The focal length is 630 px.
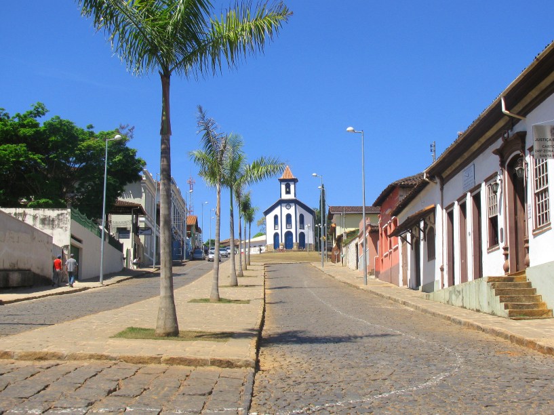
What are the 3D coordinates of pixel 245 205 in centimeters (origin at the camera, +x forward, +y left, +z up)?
(4700, 239, 18)

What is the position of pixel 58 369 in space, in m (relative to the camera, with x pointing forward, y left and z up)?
(6.99, 2.43, -1.80)

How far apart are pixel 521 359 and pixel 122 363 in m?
5.43

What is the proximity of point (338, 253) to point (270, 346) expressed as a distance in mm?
58764

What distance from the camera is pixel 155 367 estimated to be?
733 cm

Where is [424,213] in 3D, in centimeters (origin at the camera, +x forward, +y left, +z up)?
(2445, -573, -22)

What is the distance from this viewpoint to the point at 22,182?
3919 cm

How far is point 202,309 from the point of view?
52.0 feet

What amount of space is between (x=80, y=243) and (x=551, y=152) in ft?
96.2

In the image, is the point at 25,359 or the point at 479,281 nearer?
the point at 25,359

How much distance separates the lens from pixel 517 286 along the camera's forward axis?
14.5 meters

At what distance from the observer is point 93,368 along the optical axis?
23.1 feet

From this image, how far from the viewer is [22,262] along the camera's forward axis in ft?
88.3

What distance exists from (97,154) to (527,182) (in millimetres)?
32039

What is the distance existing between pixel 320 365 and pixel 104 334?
3.42 metres

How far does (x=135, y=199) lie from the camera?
58281 mm

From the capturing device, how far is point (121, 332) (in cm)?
962

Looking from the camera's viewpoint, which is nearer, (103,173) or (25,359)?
(25,359)

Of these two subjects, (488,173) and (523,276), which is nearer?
(523,276)

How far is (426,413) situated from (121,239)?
46.2 meters

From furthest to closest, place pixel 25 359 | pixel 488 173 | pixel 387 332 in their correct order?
pixel 488 173, pixel 387 332, pixel 25 359

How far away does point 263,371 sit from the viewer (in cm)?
773

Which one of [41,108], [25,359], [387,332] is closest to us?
[25,359]
